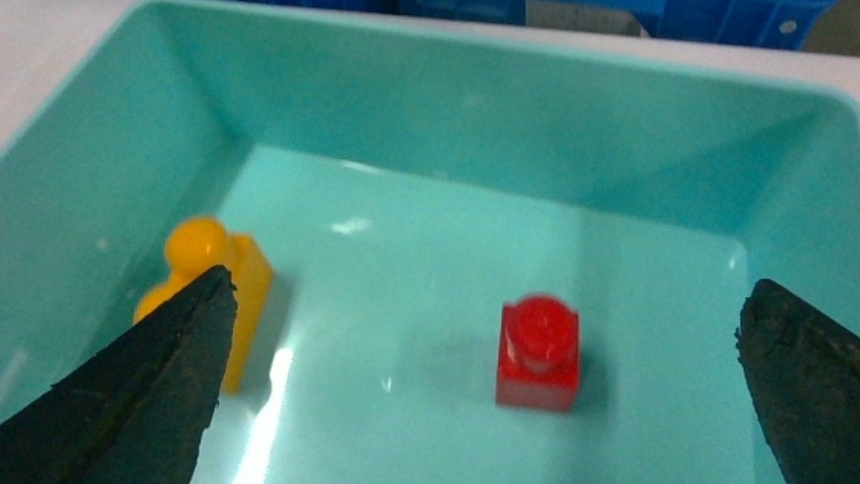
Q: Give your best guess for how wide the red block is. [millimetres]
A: Approximately 30 mm
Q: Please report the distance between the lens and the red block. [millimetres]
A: Approximately 223 mm
